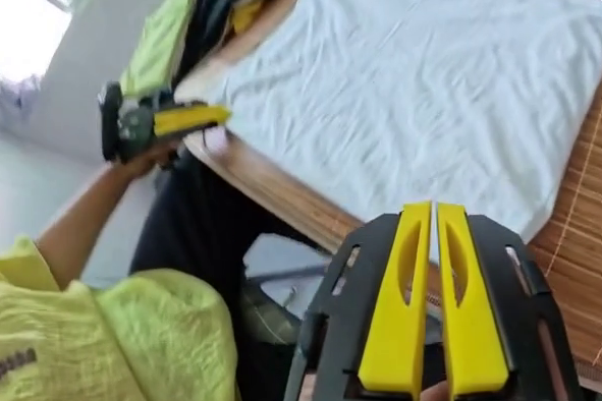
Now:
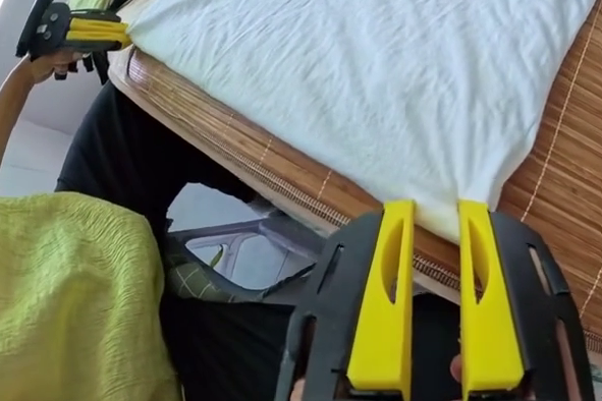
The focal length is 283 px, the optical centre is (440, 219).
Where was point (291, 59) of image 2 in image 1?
[353, 146]
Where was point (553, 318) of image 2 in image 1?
on the gripper
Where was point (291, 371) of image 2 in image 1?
on the gripper
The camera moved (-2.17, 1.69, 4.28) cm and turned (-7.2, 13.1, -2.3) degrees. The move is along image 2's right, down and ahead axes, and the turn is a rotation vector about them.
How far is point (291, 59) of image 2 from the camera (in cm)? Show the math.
In image 1: (353, 146)
Lens distortion: too large to triangulate
Estimated depth ≈ 18.1 cm
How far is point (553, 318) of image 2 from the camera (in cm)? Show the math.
In image 1: it moves with the camera, so can't triangulate
Estimated depth ≈ 7.2 cm
